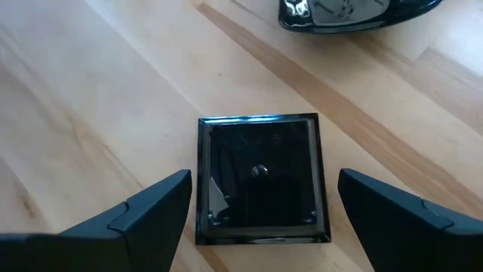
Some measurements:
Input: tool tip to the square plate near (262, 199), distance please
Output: Around 1.0 cm.
